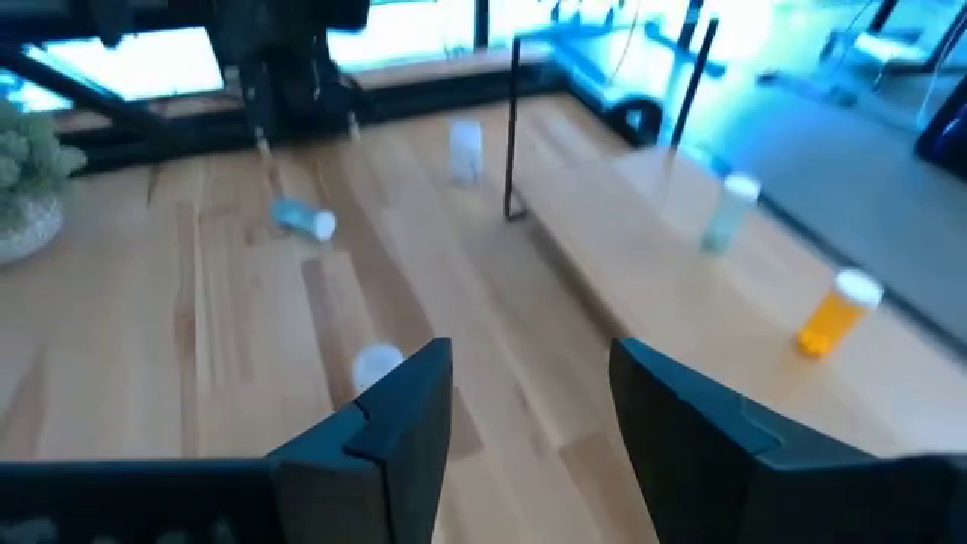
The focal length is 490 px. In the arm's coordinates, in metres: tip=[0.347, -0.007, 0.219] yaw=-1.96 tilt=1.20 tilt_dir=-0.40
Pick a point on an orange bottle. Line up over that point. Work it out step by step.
Orange bottle: at (854, 296)
Spot straight below the gripper: below the image
Gap right in the image ≈ 0.211 m
Gap up in the image ≈ 0.141 m
Image right, in the arm's axes = (cos(yaw), sin(yaw)) = (cos(-1.96), sin(-1.96)) = (-0.379, -0.925)
Image up, in the arm's axes = (-sin(yaw), cos(yaw)) = (0.925, -0.379)
Move = gap right · image right + gap up · image up = 0.211 · (-0.379, -0.925) + 0.141 · (0.925, -0.379) = (0.050, -0.249) m
Target = tip + move = (0.347, -0.007) + (0.050, -0.249) = (0.397, -0.256) m
Length of the move = √(0.050² + (-0.249)²) = 0.254 m
Lined up already (within 0.02 m)? 0.254 ≥ 0.02, so no
